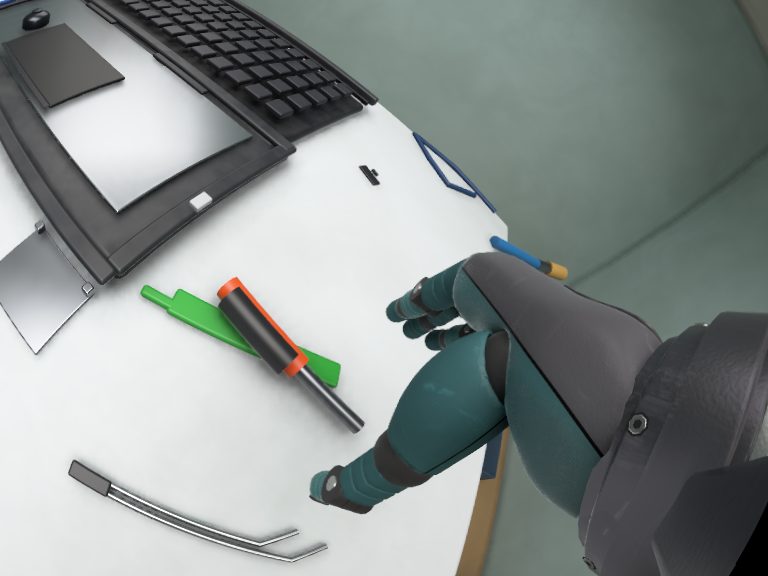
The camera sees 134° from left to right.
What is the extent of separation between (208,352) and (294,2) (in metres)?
2.165

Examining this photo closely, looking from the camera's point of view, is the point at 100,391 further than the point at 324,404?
No

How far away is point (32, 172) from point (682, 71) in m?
2.333

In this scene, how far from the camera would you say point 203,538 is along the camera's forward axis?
170mm

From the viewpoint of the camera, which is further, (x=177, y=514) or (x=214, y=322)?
(x=214, y=322)

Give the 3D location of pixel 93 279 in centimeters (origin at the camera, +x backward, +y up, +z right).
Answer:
(-21.0, 0.8, -25.7)

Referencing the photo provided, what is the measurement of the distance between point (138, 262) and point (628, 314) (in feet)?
1.084

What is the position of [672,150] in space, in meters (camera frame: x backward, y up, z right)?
(-1.241, 0.786, 1.648)

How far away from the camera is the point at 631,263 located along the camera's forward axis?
5.369 ft

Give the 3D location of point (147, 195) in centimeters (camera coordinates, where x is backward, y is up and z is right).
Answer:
(-25.9, 9.2, -23.6)

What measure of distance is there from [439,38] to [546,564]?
2531 millimetres

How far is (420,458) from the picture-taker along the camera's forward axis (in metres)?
0.085

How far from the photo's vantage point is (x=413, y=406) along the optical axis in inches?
3.40

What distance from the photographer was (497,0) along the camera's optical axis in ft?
3.749

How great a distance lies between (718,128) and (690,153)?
0.273 m

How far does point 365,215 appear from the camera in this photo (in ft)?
1.599

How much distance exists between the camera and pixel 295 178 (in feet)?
1.419

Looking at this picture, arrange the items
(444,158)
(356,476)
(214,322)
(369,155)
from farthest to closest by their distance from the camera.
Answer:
1. (444,158)
2. (369,155)
3. (214,322)
4. (356,476)

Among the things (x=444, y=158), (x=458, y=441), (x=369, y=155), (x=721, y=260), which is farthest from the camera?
(x=721, y=260)

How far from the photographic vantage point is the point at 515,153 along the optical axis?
165.9 cm

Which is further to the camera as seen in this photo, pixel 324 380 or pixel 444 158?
pixel 444 158

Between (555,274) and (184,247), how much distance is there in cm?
89.9

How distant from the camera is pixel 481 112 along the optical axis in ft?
5.182
